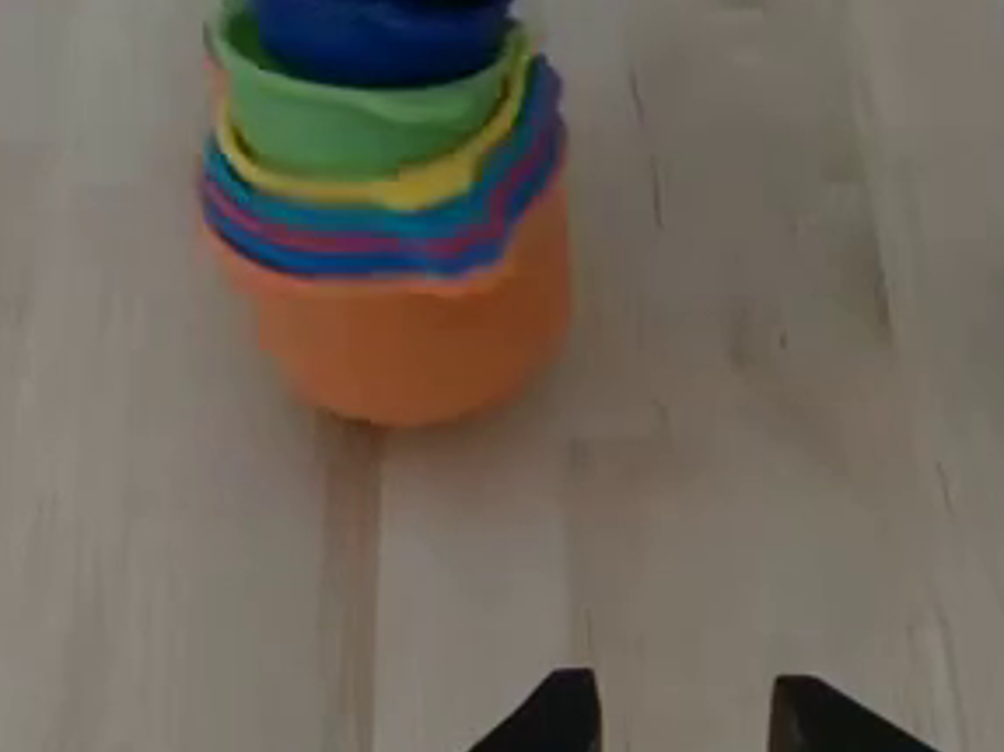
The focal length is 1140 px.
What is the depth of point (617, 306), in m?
0.312
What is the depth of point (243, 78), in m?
0.219
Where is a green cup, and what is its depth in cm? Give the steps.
Position in the image: (327, 131)
Opposite edges: (228, 91), (490, 108)
Span in the image = √((490 - 228)² + (108 - 91)²) = 263 px
Physical span ≈ 5.1 cm
Depth = focal length · physical span / span in the image = 1140 · 5.1 / 263 = 22.1 cm
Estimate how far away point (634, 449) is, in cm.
29.7
